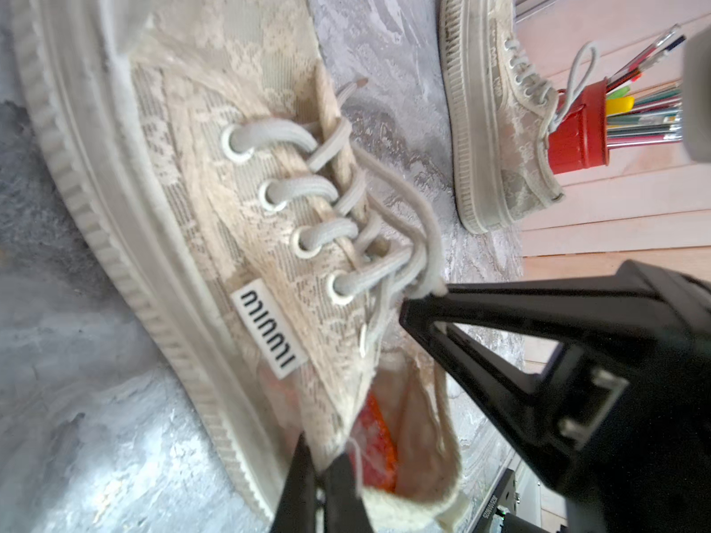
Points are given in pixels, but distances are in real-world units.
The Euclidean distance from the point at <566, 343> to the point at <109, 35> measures 154 mm.
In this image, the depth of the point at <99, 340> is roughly 92 mm.
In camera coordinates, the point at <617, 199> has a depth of 564 mm.
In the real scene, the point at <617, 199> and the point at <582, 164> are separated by 233 mm, point to point.
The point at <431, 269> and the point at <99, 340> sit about 116 mm from each other.
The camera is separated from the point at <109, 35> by 67 mm.
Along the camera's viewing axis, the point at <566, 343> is 106 mm out.
